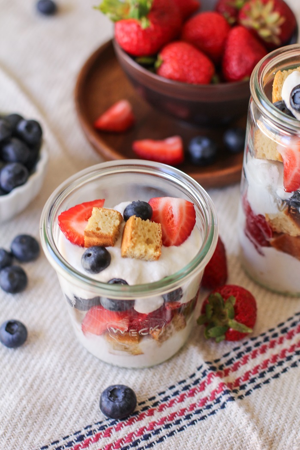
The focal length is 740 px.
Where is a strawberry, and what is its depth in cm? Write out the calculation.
Position in the image: (184, 64)
Edge pixels: (157, 55), (214, 73)
Span in the image = √((214 - 157)² + (73 - 55)²) = 60 px
Physical span ≈ 3.6 cm
Distance from the camera = focal length · physical span / span in the image = 740 · 3.6 / 60 = 44.4 cm
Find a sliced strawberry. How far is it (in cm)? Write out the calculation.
Position in the image: (160, 150)
Edge pixels: (132, 147), (183, 151)
Span in the image = √((183 - 132)² + (151 - 147)²) = 51 px
Physical span ≈ 3.3 cm
Distance from the camera = focal length · physical span / span in the image = 740 · 3.3 / 51 = 47.9 cm
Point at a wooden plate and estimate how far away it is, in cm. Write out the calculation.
Position in the image: (147, 124)
Edge pixels: (77, 79), (239, 179)
Span in the image = √((239 - 77)² + (179 - 79)²) = 190 px
Physical span ≈ 12.9 cm
Distance from the camera = focal length · physical span / span in the image = 740 · 12.9 / 190 = 50.2 cm
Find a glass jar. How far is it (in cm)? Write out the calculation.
Position in the image: (143, 302)
Edge pixels: (125, 160), (137, 367)
Span in the image = √((137 - 125)² + (367 - 160)²) = 207 px
Physical span ≈ 10.3 cm
Distance from the camera = focal length · physical span / span in the image = 740 · 10.3 / 207 = 36.8 cm
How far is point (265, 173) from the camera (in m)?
0.370
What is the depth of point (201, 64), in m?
0.450
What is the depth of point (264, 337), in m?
0.403
